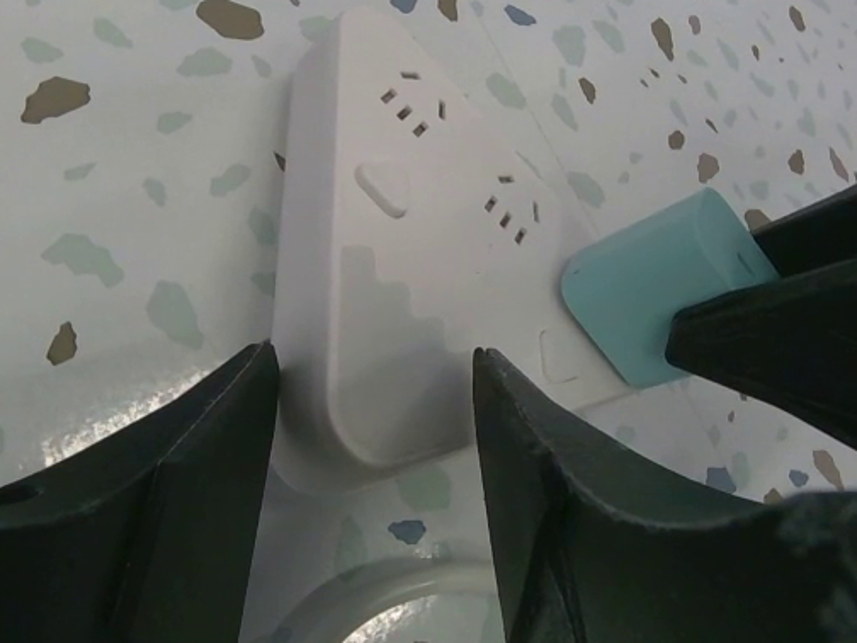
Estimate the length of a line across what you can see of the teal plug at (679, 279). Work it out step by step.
True span ≈ 4.9 cm
Endpoints: (592, 341), (748, 232)
Apparent span = sqrt((748 - 592)^2 + (341 - 232)^2) = 190 px
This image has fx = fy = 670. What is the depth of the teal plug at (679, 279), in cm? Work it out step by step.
Depth = focal length * true span / apparent span = 670 * 4.9 / 190 = 17.3 cm
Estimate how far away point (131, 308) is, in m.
0.169
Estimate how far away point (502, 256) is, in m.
0.183
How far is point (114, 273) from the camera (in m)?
0.170
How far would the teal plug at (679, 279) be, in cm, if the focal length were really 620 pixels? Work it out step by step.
Depth = focal length * true span / apparent span = 620 * 4.9 / 190 = 16.0 cm
